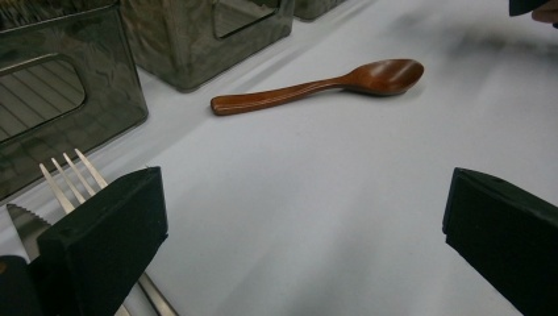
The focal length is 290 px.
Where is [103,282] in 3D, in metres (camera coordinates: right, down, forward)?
(-0.038, 0.027, 0.061)

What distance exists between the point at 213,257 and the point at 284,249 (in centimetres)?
3.6

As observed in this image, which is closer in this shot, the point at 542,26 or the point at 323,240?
the point at 323,240

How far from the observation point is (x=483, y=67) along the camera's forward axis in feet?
0.967

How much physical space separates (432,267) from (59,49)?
0.214m

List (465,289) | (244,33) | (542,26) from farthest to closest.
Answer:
(542,26) → (244,33) → (465,289)

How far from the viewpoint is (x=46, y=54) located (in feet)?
0.432

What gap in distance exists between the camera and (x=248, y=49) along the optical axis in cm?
25.5

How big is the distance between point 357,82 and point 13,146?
0.732ft

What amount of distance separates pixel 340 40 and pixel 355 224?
0.731 feet

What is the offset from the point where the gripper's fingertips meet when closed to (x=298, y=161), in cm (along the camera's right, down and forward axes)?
(0.3, -0.5, 7.5)

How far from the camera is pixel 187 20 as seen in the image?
0.616ft

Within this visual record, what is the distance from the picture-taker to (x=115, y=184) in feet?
0.250

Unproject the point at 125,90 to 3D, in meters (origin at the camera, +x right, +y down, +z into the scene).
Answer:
(-0.094, -0.042, 0.174)

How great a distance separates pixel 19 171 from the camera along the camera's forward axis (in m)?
0.147

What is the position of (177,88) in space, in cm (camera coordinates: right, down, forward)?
(-8.1, -5.5, 22.7)

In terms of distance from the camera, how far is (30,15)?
23.0 cm

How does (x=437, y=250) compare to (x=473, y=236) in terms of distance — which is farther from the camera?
(x=437, y=250)

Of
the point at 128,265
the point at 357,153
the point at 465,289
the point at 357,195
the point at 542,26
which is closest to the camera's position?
the point at 128,265

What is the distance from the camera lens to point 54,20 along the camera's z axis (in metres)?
0.128

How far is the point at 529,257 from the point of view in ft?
0.206

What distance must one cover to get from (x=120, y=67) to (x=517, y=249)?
0.192 m

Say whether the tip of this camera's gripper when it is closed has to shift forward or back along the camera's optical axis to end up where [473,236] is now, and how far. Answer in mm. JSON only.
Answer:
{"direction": "back", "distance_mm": 37}

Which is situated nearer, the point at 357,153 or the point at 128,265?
the point at 128,265

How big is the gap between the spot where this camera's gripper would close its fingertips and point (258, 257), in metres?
0.056

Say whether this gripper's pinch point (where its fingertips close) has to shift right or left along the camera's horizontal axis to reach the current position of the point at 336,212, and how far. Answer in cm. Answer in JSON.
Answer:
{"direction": "right", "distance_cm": 2.3}

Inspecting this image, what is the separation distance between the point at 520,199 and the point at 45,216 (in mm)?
198
